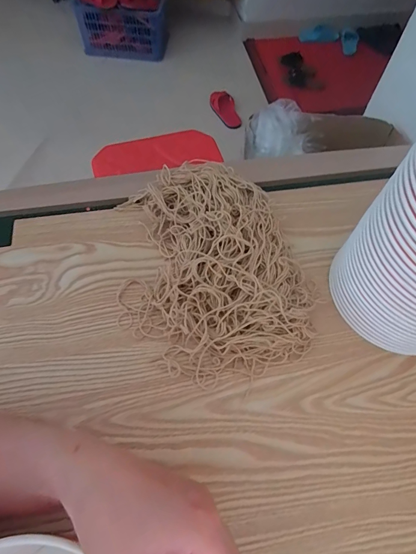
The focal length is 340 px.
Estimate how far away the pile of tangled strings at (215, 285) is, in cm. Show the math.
Endpoints: (209, 162), (209, 382)
Real span: about 26.2 cm
Apparent span = 382 - 162 = 220 px
Distance = focal length * real span / apparent span = 340 * 26.2 / 220 = 40.5 cm
